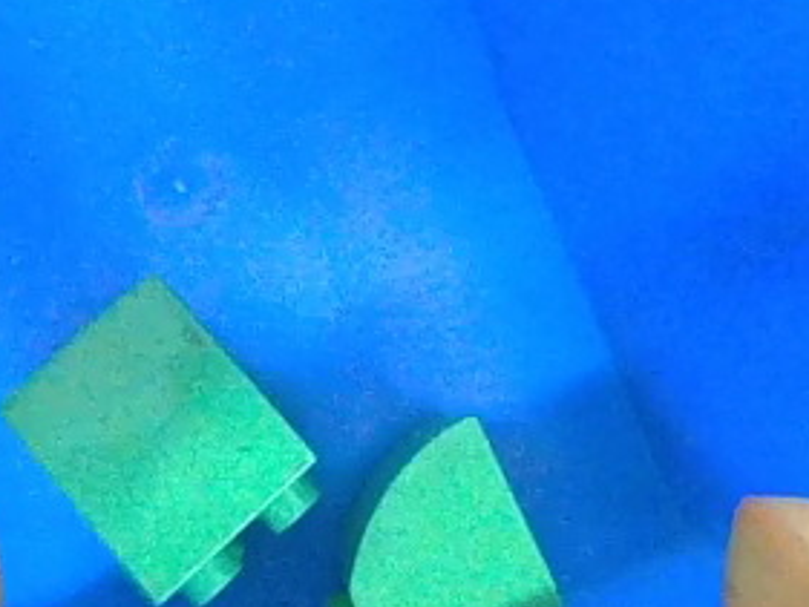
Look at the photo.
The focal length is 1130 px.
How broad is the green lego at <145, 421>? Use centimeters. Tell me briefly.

The real width of the green lego at <145, 421> is roughly 3.8 cm.

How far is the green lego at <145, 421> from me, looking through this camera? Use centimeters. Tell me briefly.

The distance between the lens and the green lego at <145, 421> is 16.9 cm.

